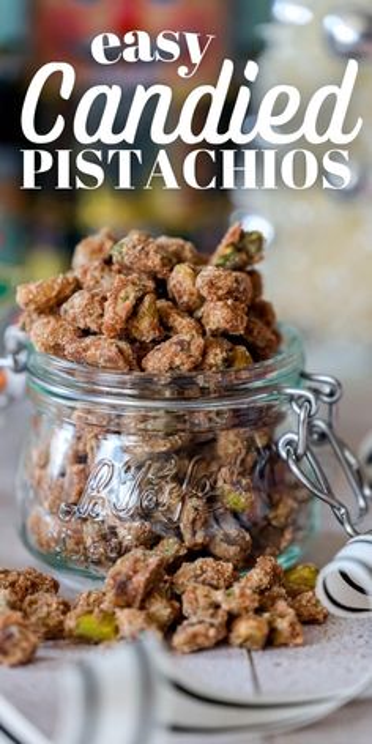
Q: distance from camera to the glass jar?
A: The glass jar sits about 611 millimetres away.
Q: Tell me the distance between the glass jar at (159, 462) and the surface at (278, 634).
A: Estimated: 73 millimetres.
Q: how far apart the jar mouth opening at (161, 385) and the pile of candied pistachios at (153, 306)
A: Roughly 26 millimetres.
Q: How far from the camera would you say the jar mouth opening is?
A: Its depth is about 606 millimetres.
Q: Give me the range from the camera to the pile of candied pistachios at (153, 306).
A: Roughly 605 millimetres.
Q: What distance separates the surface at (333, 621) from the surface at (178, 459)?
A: About 72 millimetres, straight-line.
